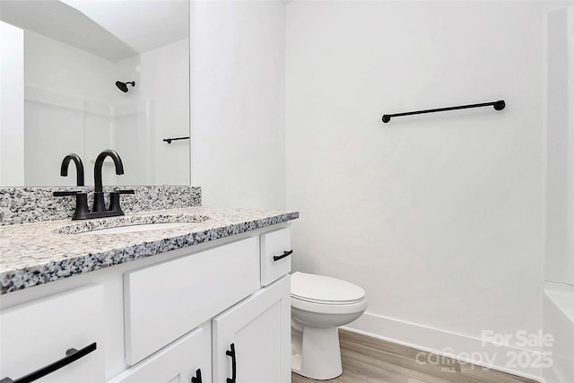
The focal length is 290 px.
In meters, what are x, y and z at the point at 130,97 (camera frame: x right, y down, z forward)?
(-0.63, -0.38, 1.17)

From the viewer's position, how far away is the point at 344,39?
76.1 inches

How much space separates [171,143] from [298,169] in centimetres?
99

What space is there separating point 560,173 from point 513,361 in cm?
98

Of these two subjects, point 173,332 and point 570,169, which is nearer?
point 173,332

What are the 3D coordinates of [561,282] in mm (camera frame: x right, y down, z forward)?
(1112, 370, 1175)

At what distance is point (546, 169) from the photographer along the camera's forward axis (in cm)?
124

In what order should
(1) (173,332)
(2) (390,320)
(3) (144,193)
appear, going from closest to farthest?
1. (1) (173,332)
2. (3) (144,193)
3. (2) (390,320)

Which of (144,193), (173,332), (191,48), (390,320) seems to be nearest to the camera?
(173,332)

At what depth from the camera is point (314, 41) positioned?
2053 millimetres

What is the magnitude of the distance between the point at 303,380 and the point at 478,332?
97 cm

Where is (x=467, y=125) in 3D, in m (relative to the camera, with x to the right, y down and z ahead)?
(0.99, -0.36, 1.59)

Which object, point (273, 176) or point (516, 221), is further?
point (273, 176)

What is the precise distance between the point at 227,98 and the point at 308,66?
0.76 meters

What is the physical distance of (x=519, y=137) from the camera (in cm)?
147

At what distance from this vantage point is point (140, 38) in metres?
1.24

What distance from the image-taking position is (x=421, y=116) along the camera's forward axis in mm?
1704

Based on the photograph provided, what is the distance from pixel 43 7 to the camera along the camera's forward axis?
3.04 feet

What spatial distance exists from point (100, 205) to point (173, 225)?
0.23 metres

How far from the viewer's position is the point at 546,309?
124cm

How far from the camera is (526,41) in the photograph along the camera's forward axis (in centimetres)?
145

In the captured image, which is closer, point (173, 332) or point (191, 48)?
point (173, 332)

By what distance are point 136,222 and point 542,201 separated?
1808 millimetres
